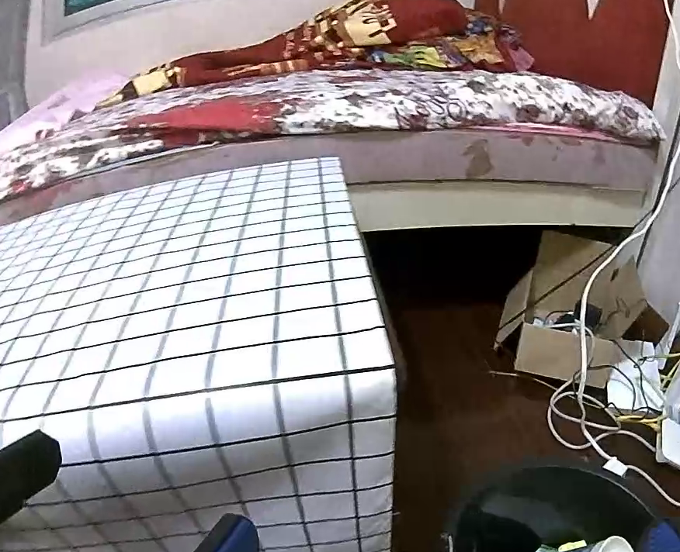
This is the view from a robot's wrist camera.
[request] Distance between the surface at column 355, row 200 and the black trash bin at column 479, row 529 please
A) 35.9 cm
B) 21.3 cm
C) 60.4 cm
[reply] C
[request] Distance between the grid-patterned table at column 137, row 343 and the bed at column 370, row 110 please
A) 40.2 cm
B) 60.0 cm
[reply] B
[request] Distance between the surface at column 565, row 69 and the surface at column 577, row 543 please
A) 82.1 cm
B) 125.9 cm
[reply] B
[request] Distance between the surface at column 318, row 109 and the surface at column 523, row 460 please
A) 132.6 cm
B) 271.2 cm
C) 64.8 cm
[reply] C
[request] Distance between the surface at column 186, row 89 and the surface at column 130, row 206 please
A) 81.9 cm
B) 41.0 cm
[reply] A
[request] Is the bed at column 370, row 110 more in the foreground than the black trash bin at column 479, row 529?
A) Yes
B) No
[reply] B
